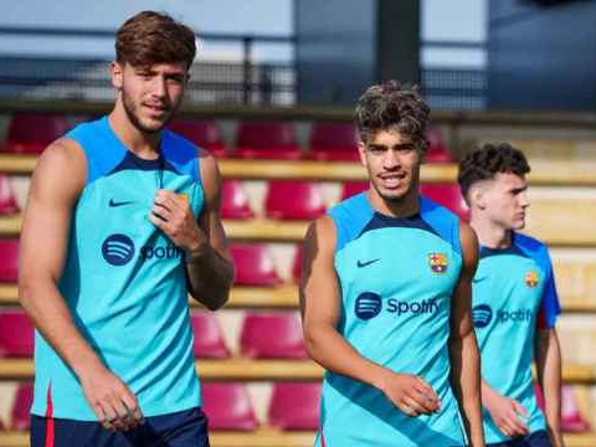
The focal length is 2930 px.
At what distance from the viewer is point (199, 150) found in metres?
7.45

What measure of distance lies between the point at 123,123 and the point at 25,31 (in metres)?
18.3

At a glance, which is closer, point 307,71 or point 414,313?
point 414,313

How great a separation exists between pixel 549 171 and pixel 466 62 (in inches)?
390

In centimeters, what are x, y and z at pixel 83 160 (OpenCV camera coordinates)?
(-51, -15, 696)

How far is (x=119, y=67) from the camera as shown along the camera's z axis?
22.8 ft

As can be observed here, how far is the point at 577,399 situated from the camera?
1610 centimetres

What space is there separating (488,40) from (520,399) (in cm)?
2013

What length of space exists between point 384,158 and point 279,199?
1109 centimetres

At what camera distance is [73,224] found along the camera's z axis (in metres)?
6.94

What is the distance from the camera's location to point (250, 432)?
49.8 feet

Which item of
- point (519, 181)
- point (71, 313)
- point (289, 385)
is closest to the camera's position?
point (71, 313)

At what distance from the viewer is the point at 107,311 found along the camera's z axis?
22.9 feet

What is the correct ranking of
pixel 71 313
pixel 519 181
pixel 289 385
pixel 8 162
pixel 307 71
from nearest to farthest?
pixel 71 313 < pixel 519 181 < pixel 289 385 < pixel 8 162 < pixel 307 71

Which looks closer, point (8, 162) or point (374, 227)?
point (374, 227)

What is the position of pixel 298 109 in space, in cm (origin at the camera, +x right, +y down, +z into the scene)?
(0, -85, 2200)

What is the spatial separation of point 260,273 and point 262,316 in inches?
35.0

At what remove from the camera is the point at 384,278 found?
7.64 m

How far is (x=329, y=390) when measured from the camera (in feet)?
25.8

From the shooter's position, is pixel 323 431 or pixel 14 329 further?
pixel 14 329

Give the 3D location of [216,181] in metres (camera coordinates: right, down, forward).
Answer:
(-0.21, -0.11, 7.48)

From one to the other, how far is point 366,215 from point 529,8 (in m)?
20.5

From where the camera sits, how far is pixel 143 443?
7.10m
